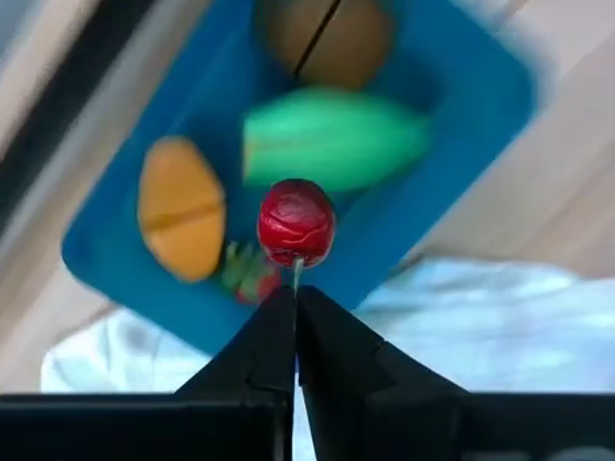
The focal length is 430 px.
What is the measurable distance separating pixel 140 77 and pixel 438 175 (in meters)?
0.16

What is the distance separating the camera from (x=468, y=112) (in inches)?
8.55

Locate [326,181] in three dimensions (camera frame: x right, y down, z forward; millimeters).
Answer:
(8, -23, 208)

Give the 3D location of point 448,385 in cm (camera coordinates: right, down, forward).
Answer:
(2.0, 2.2, 6.3)

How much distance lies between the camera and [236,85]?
225 millimetres

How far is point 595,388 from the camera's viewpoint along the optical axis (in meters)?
0.29

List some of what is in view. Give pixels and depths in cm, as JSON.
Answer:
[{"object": "small red cherry", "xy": [296, 221], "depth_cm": 10.8}, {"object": "brown kiwi", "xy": [326, 36], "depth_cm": 17.9}, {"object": "orange carrot", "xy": [182, 205], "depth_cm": 21.0}, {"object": "red strawberry", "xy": [250, 275], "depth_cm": 23.7}]

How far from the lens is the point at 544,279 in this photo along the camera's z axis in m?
0.27

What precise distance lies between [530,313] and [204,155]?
0.20 meters

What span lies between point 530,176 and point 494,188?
0.82 inches

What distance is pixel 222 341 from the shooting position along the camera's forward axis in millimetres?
213

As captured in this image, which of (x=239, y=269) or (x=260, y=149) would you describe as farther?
(x=239, y=269)

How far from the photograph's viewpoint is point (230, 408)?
0.03 metres

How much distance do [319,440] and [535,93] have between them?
159mm

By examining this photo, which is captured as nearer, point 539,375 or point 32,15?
point 32,15

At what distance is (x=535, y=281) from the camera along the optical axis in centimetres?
26.9

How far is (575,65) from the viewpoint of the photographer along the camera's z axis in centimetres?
24.1

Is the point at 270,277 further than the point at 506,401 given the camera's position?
Yes
